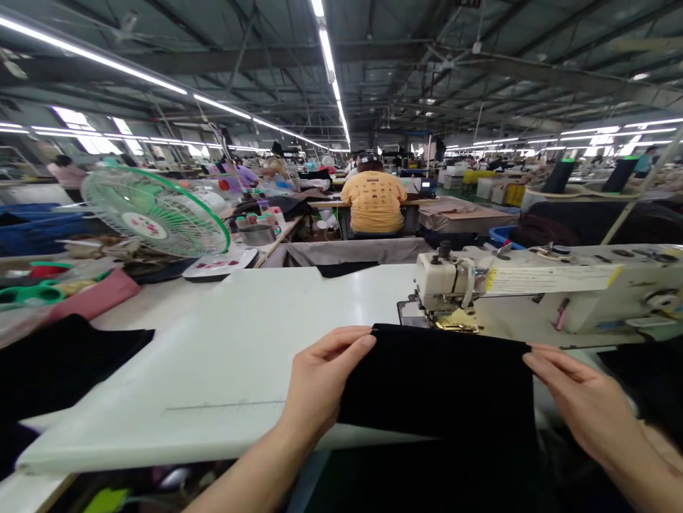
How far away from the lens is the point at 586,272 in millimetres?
269

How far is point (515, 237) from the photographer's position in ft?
3.572

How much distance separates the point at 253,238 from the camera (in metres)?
1.162

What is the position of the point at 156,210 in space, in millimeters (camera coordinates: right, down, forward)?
(-442, -152, 668)

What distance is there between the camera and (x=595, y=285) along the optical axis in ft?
0.916

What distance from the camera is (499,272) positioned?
29.2 cm

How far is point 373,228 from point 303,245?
66.2 centimetres

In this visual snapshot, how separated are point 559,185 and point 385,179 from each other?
1166mm

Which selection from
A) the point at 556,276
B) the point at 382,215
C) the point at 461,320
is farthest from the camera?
the point at 382,215

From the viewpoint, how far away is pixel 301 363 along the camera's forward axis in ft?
0.823

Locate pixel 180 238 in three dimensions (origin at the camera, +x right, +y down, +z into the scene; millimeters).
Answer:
(-450, -69, 767)

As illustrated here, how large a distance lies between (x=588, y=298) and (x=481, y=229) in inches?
48.49

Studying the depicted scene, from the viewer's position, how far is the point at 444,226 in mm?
1416

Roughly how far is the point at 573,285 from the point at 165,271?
1139mm

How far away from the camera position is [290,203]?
1.526m

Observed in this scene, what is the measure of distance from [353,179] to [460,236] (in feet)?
3.109

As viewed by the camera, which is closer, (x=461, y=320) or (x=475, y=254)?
(x=475, y=254)

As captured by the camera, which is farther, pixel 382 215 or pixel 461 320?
pixel 382 215

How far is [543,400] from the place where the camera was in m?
0.213

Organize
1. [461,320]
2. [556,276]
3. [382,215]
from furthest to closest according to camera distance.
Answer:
1. [382,215]
2. [461,320]
3. [556,276]

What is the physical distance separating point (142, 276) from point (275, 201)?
84.6cm

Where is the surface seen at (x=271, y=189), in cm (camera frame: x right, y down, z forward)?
(-68.8, -92.2, 251.0)
